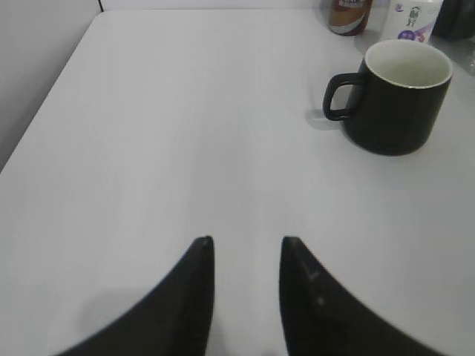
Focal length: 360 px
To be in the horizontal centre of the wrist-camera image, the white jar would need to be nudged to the left.
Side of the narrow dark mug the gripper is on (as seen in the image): left
